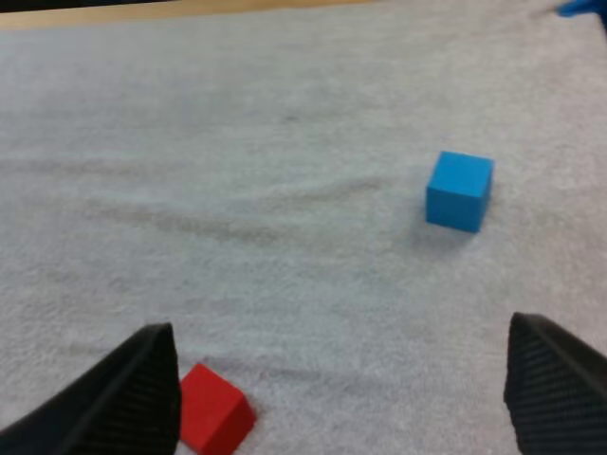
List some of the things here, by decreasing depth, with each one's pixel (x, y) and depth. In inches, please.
- blue cube: [459, 187]; 16.3 in
- red cube: [216, 417]; 13.2 in

